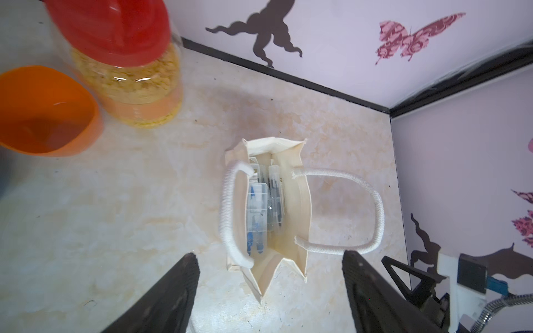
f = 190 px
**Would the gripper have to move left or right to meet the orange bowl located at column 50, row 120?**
Left

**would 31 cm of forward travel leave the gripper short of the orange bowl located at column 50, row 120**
No

